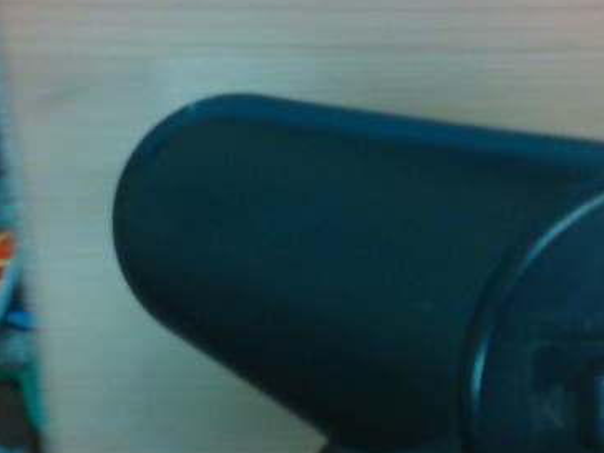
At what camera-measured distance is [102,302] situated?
0.745ft

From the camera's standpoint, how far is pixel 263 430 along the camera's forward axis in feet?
0.75

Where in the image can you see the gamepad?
[428,357]

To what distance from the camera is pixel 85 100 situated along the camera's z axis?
0.22m

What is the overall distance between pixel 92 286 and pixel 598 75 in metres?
0.12

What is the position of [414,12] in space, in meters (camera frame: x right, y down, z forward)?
(0.024, -0.046, 0.218)

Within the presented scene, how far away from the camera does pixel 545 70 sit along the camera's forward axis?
0.22 m

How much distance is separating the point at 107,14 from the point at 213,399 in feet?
0.29

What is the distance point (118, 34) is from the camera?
0.724 ft

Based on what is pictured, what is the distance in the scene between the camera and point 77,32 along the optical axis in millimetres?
221

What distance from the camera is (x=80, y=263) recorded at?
8.90 inches

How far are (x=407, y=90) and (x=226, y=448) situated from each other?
0.09 m

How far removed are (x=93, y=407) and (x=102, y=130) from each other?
0.06 m

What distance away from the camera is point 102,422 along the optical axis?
0.23 metres

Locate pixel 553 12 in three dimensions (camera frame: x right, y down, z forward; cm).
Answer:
(5.3, -4.5, 21.6)
